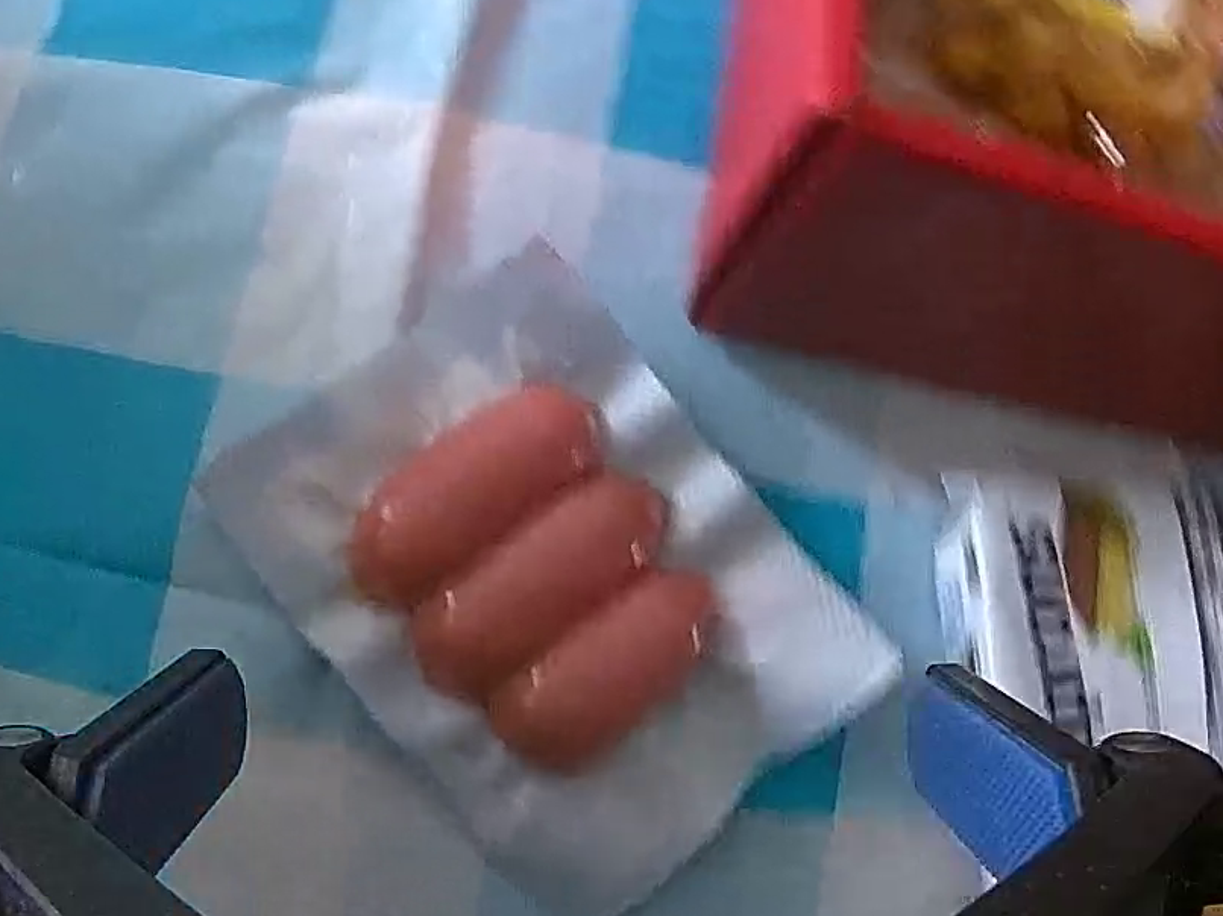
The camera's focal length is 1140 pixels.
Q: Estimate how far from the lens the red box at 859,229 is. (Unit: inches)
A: That's 5.8 in.
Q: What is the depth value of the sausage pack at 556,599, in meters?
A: Roughly 0.157 m from the viewpoint.
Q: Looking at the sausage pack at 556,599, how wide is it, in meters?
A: 0.089 m
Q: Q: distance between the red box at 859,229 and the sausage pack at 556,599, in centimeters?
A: Just about 6.6 cm.
